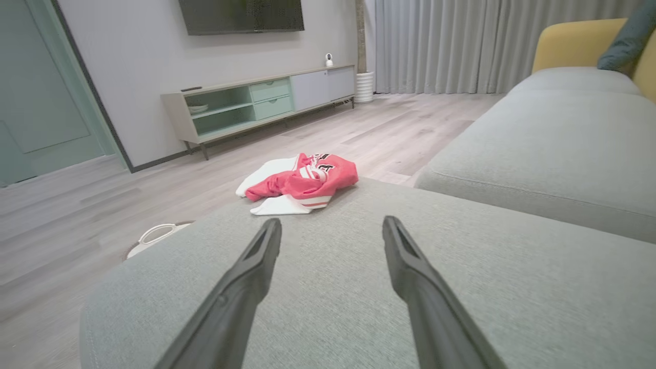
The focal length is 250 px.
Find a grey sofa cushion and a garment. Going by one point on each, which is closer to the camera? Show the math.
Grey sofa cushion: at (550, 278), depth ≈ 23.2 cm
Garment: at (322, 173), depth ≈ 42.1 cm
Compare the depths: 23.2 < 42.1
Answer: grey sofa cushion
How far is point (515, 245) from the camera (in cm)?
28.0
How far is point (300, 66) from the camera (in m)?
2.842
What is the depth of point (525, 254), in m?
0.264
